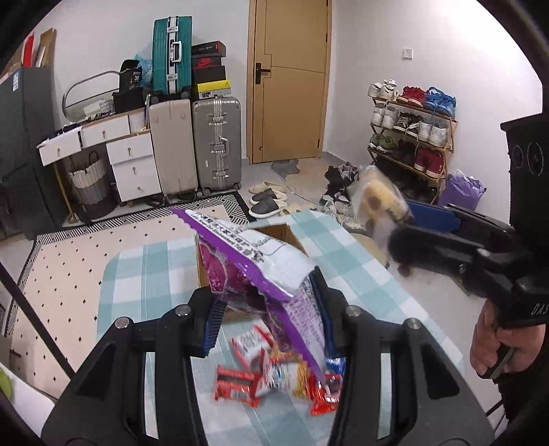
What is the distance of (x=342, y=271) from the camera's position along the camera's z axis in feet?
1.948

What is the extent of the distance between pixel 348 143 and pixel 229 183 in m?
1.770

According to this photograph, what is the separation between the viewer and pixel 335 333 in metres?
0.071

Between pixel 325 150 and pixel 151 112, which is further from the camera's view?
pixel 325 150

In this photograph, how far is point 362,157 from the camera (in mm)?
2468

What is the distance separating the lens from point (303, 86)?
94.21 inches

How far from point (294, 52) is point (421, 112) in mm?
1710

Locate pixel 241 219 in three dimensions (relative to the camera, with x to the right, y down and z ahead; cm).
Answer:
(-22.6, 2.0, 172.6)

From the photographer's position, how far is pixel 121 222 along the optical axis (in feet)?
5.262

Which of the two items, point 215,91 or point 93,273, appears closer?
point 93,273

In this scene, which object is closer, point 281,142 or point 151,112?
point 151,112

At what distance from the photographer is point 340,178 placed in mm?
2289

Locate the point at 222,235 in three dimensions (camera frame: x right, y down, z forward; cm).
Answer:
(-2.0, 0.8, 8.9)

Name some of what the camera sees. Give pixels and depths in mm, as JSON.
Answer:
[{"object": "checked tablecloth", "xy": [144, 274], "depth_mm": 540}, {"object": "purple packet", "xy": [261, 271], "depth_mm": 76}]

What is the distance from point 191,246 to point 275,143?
2.333m

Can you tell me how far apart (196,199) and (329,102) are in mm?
2384

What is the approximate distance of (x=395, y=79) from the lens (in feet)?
5.379

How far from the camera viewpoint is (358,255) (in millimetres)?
648
